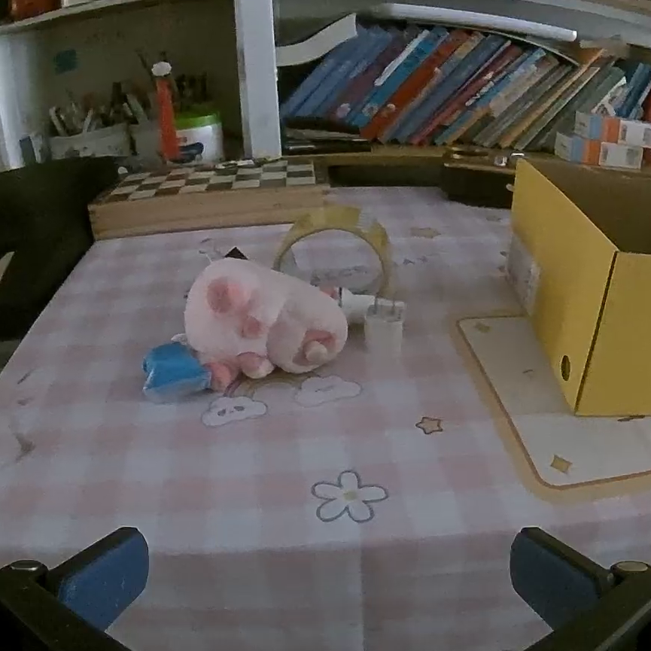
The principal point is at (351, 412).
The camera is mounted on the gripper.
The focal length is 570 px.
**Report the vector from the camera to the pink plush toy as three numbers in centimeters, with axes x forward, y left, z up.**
34.8, 4.5, 5.1

